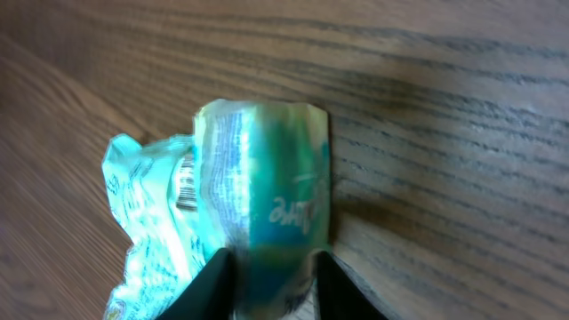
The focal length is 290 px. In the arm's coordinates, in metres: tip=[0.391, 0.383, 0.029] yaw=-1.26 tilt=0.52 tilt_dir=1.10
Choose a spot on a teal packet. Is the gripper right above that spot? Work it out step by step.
Teal packet: at (261, 149)
Going straight down, the gripper lands at: (281, 264)
Gap right in the picture ≈ 0.000 m
Gap up in the picture ≈ 0.038 m
Picture right, in the arm's axes = (cos(yaw), sin(yaw)) = (cos(-1.26), sin(-1.26)) = (0.306, -0.952)
Picture up, in the arm's axes = (-sin(yaw), cos(yaw)) = (0.952, 0.306)
Move = gap right · picture right + gap up · picture up = 0.000 · (0.306, -0.952) + 0.038 · (0.952, 0.306) = (0.036, 0.012) m
New position = tip + move = (0.391, 0.383) + (0.036, 0.012) = (0.427, 0.395) m
Distance to move = √(0.036² + 0.012²) = 0.038 m
Lined up (within 0.02 m)? 0.038 ≥ 0.02, so no
